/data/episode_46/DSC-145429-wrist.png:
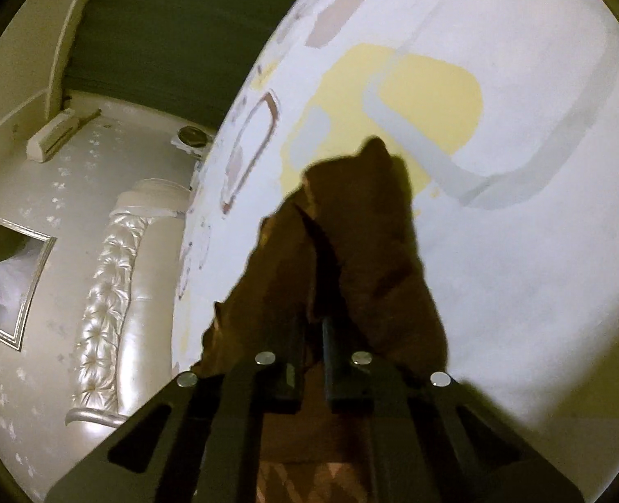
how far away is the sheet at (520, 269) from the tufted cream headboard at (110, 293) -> Taking depth into account, the tufted cream headboard at (110, 293) and the sheet at (520, 269) are 145.6 cm apart.
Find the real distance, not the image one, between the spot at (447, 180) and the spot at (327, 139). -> From the spot at (447, 180) to the spot at (327, 139) it is 12.9 cm.
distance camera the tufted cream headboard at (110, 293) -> The tufted cream headboard at (110, 293) appears at a camera distance of 99.4 cm.
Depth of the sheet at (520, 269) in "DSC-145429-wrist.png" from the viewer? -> The scene depth at the sheet at (520, 269) in "DSC-145429-wrist.png" is 6.6 cm.
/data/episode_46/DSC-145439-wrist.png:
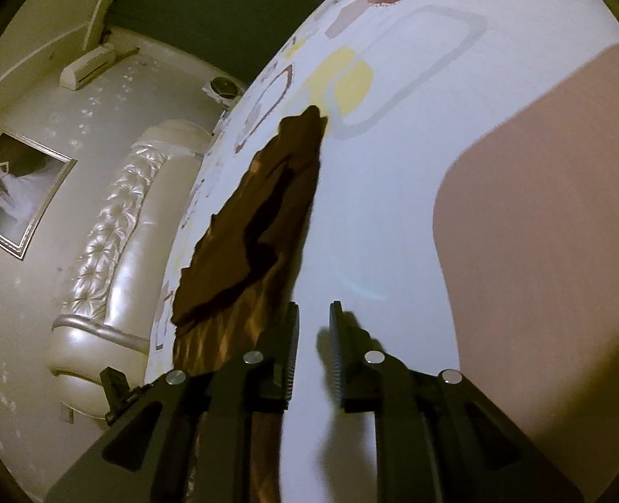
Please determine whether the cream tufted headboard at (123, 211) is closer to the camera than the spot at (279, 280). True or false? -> False.
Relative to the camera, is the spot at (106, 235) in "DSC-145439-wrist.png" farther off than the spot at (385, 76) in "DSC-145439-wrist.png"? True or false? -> True.
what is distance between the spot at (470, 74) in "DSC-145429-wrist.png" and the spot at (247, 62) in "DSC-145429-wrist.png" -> The actual distance between the spot at (470, 74) in "DSC-145429-wrist.png" and the spot at (247, 62) in "DSC-145429-wrist.png" is close to 262.8 cm.
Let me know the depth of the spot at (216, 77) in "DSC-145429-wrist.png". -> The spot at (216, 77) in "DSC-145429-wrist.png" lies at roughly 197.3 cm from the camera.
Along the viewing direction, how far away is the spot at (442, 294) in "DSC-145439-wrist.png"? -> Measured from the camera, the spot at (442, 294) in "DSC-145439-wrist.png" is 8.8 cm away.
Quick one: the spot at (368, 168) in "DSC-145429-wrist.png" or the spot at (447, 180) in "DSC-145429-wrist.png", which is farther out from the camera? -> Comparing how far the spot at (447, 180) in "DSC-145429-wrist.png" and the spot at (368, 168) in "DSC-145429-wrist.png" are from the camera, the farther is the spot at (368, 168) in "DSC-145429-wrist.png".
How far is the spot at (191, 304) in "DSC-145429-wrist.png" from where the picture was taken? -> Measured from the camera, the spot at (191, 304) in "DSC-145429-wrist.png" is 64.4 cm away.
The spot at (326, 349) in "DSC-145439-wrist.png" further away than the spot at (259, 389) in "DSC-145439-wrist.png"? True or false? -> True.
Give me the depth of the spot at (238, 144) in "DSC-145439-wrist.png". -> The estimated depth of the spot at (238, 144) in "DSC-145439-wrist.png" from the camera is 58.6 cm.
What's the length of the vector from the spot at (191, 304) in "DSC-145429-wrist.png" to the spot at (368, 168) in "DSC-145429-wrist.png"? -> The spot at (191, 304) in "DSC-145429-wrist.png" and the spot at (368, 168) in "DSC-145429-wrist.png" sit about 66.1 cm from each other.
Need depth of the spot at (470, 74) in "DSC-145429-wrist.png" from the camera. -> Seen from the camera, the spot at (470, 74) in "DSC-145429-wrist.png" lies at a depth of 8.8 cm.
